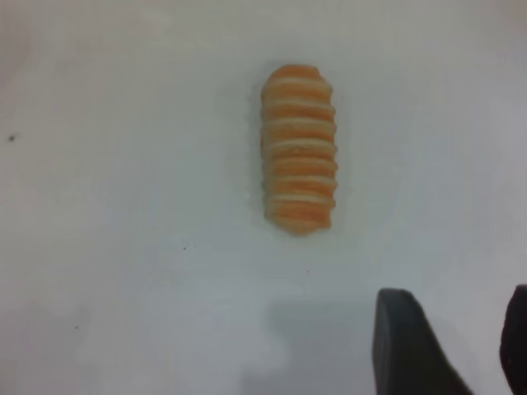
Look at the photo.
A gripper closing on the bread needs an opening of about 0.063 m.
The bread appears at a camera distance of 0.407 m.
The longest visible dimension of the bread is 0.148 m.
